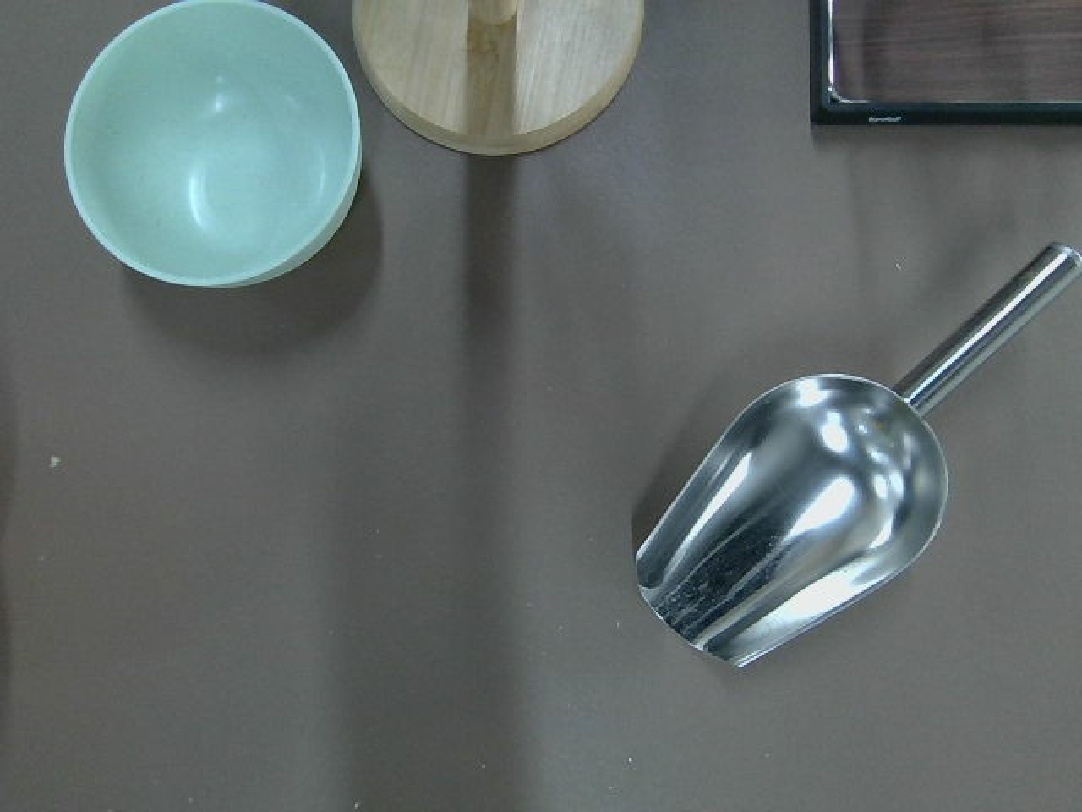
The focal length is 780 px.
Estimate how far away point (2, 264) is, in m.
0.41
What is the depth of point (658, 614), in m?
0.38
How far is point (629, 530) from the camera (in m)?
0.39
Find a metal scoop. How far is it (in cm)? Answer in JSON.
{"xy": [797, 516], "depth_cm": 35.9}
